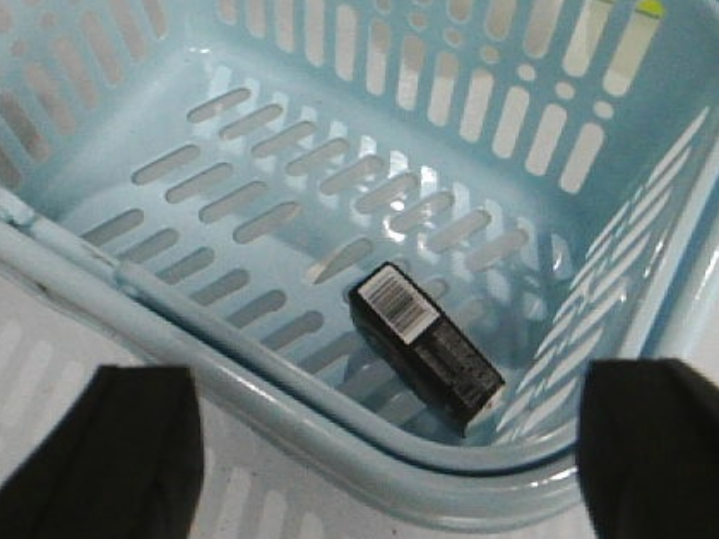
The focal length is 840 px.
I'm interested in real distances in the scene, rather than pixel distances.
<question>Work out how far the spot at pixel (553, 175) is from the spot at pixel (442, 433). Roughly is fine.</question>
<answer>About 0.14 m apart.</answer>
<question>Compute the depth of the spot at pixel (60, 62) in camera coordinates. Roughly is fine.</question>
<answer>The spot at pixel (60, 62) sits about 0.40 m away.</answer>
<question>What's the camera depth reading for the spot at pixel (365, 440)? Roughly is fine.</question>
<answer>0.21 m.</answer>
